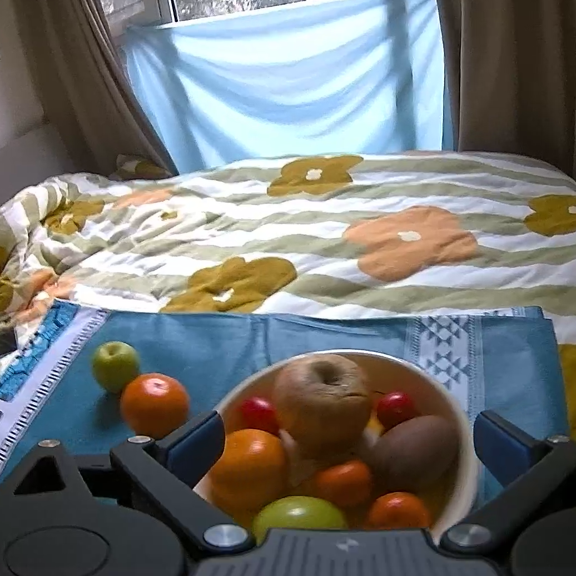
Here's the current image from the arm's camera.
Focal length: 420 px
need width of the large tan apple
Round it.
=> 7 cm.
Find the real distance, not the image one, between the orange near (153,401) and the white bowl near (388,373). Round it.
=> 19 cm.
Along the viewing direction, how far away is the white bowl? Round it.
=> 33 cm.
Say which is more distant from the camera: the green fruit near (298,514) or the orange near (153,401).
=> The orange.
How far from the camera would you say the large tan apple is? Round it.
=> 27 cm.
